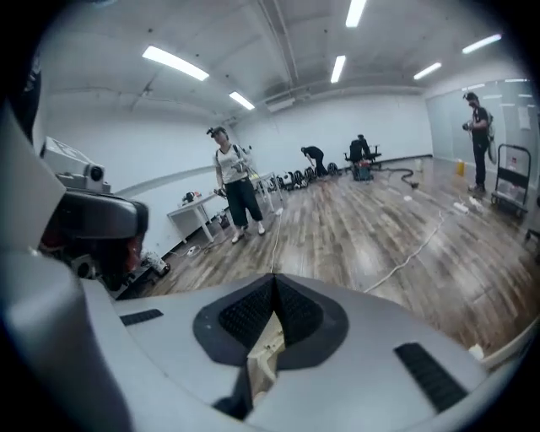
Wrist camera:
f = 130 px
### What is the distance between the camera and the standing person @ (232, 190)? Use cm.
181.9

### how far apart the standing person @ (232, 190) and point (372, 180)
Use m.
3.150

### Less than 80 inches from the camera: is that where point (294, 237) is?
Yep.

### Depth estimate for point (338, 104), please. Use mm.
3618

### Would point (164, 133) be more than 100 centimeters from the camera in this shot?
Yep.

